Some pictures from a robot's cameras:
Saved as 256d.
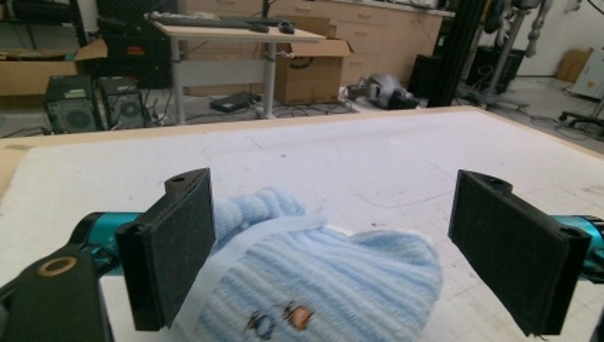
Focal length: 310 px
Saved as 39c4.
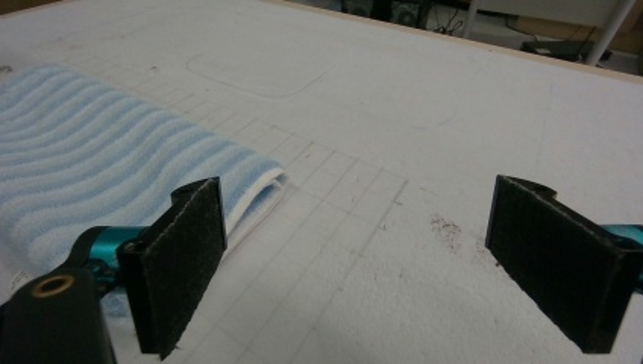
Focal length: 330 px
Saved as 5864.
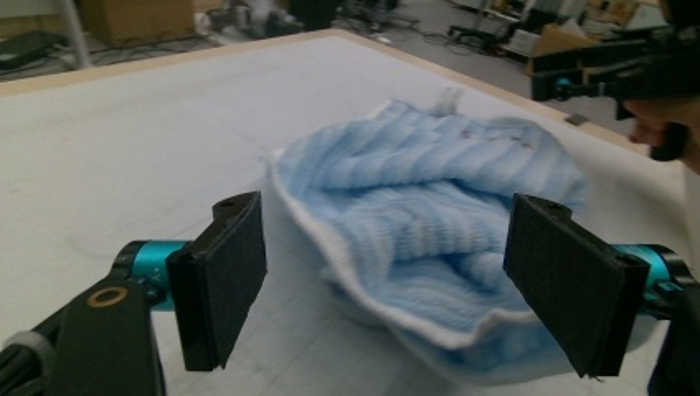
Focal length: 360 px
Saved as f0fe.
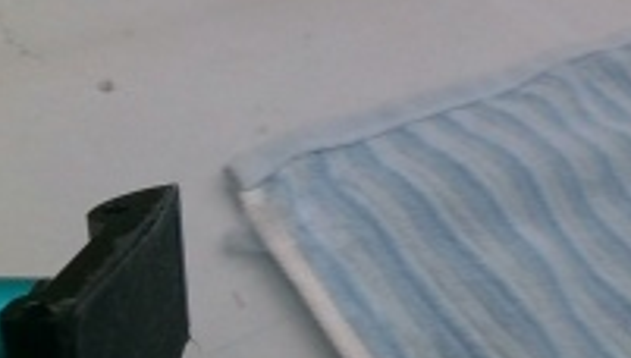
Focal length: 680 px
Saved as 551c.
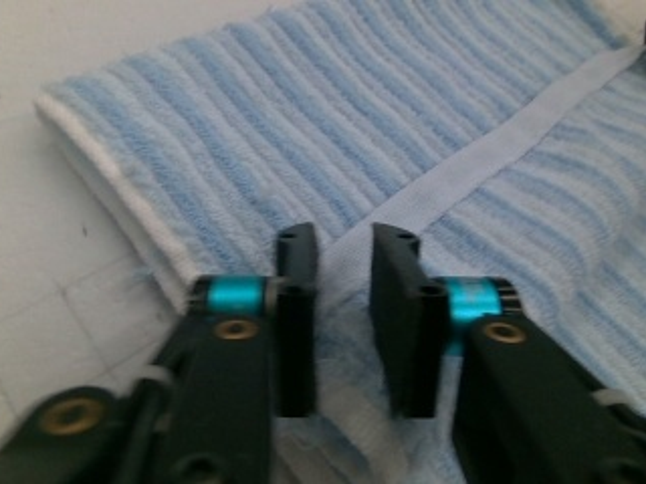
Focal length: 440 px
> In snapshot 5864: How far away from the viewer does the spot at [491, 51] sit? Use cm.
322.4 cm
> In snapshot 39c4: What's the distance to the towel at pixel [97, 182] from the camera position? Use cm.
22.0 cm
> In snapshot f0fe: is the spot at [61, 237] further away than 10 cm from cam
yes
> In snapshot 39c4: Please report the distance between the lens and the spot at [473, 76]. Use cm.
33.6 cm
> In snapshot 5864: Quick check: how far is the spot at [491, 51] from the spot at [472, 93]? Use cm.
319.0 cm
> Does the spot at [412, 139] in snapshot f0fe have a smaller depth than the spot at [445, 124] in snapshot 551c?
no
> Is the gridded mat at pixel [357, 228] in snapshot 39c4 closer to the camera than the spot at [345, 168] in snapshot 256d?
yes
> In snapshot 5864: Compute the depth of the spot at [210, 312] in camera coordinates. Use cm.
6.7 cm
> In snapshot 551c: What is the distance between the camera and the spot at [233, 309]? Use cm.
7.8 cm
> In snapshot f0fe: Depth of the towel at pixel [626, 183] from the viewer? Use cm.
24.1 cm
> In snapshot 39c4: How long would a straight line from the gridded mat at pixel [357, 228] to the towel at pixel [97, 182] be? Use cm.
17.5 cm
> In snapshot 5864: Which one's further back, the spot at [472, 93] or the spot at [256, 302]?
the spot at [472, 93]
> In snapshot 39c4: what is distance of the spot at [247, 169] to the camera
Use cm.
20.9 cm
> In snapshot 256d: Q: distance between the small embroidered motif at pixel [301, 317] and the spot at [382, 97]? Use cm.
258.2 cm
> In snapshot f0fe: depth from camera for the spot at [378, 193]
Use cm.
22.2 cm
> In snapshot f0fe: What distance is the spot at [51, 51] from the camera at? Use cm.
25.4 cm
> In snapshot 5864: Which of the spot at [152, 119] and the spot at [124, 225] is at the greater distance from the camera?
the spot at [152, 119]
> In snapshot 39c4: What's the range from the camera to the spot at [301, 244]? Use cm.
19.0 cm
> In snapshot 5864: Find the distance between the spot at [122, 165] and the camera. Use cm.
25.0 cm
